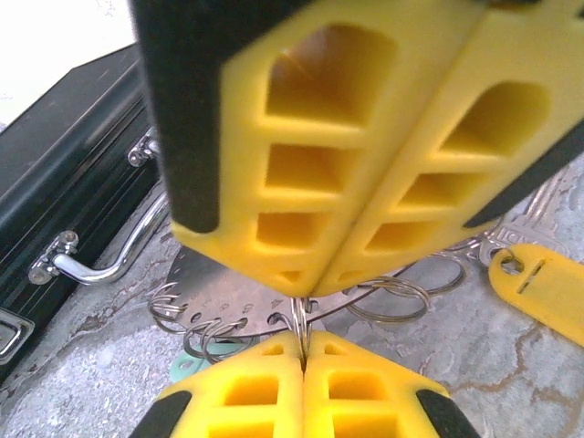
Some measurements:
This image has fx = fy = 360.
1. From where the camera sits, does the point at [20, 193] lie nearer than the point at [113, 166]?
Yes.
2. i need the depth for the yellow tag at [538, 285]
11.0 cm.
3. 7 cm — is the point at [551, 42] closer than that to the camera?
Yes.
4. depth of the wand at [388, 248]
Wand not visible.
